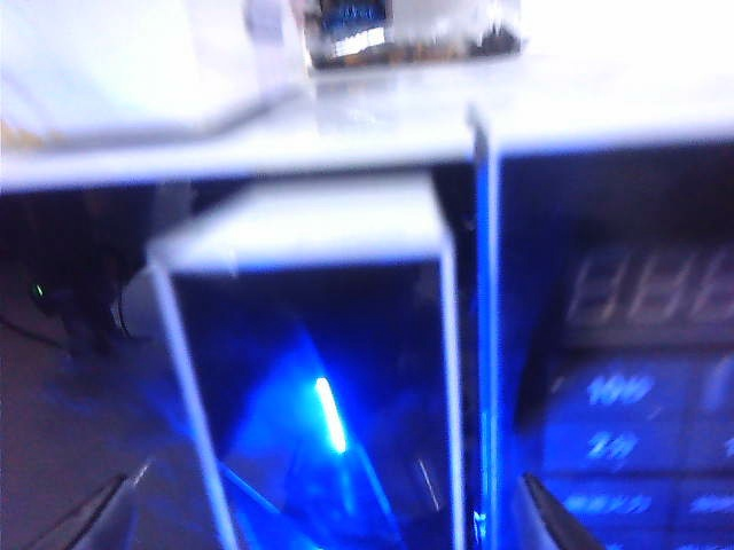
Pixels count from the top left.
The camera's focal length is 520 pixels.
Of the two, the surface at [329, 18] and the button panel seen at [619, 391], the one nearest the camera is the button panel seen at [619, 391].
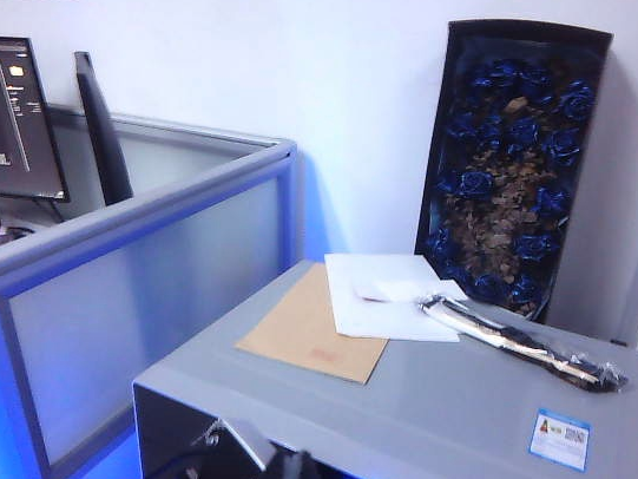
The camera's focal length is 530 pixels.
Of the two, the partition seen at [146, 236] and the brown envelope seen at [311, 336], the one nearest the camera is the brown envelope.
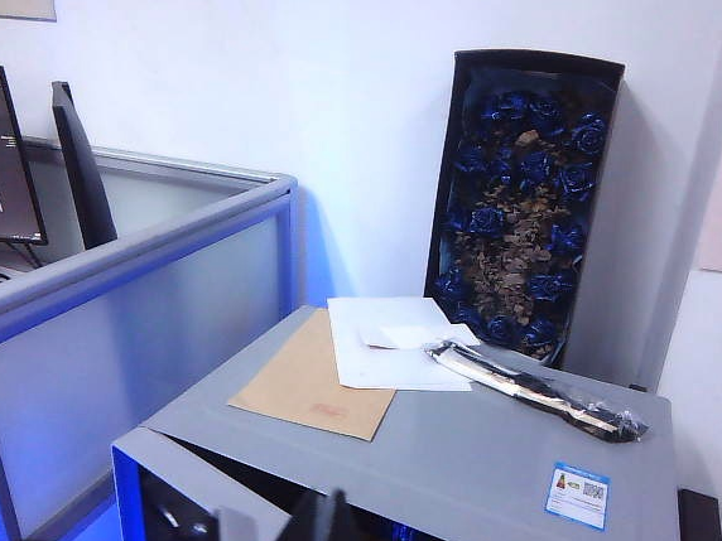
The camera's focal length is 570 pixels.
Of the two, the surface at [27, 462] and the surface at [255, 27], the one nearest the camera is the surface at [27, 462].
